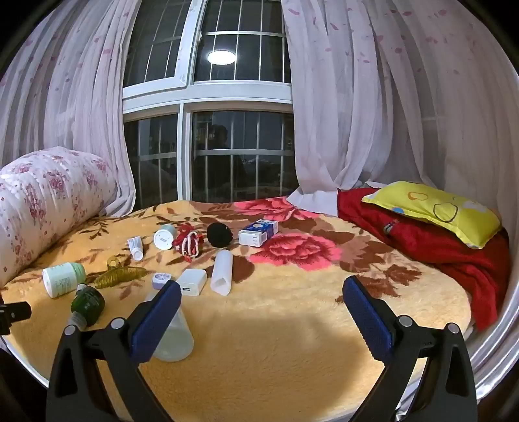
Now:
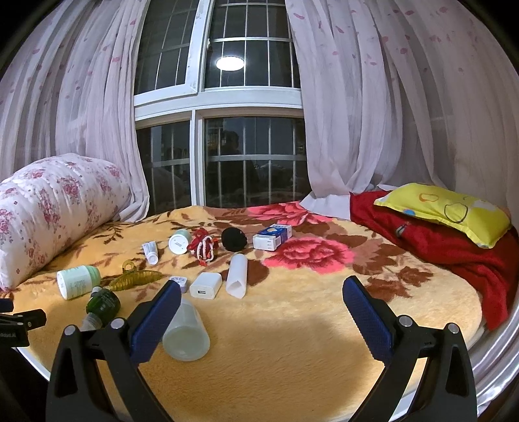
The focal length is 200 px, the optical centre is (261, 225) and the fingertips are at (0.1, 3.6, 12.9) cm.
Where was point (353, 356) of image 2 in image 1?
[341, 356]
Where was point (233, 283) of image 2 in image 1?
[217, 280]
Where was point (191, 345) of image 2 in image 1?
[175, 345]
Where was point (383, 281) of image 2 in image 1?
[371, 279]
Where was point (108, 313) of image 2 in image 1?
[93, 312]
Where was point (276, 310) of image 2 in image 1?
[261, 308]
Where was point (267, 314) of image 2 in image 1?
[252, 312]
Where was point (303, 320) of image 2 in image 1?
[289, 318]
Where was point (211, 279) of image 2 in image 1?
[195, 275]
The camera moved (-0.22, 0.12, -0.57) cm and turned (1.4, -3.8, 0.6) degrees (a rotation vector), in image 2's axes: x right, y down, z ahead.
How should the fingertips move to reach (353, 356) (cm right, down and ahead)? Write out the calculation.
In image 1: (341, 356)
Lens distortion: too large to triangulate
Depth ≈ 13.5 cm
Right of the camera ≈ 8.1 cm
Down from the camera ≈ 11.6 cm
From the fingertips = (right, down, depth) - fingertips = (8.1, 11.6, 13.5) - (0.1, 3.6, 12.9) = (8.0, 8.0, 0.6) cm
Is that point where the fingertips would close? no
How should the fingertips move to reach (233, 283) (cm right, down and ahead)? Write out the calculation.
In image 1: (217, 280)
Lens distortion: small
Corrected for the turn = (217, 280) rotated by (-1.4, 3.8, -0.6) degrees = (231, 285)
Parallax in x = 231 - 233 = -2 px, too small to triangulate
Depth ≈ 27.8 cm
Right of the camera ≈ -4.1 cm
Down from the camera ≈ 8.4 cm
From the fingertips = (right, down, depth) - fingertips = (-4.1, 8.4, 27.8) - (0.1, 3.6, 12.9) = (-4.2, 4.8, 14.9) cm
Is that point where the fingertips would close? no
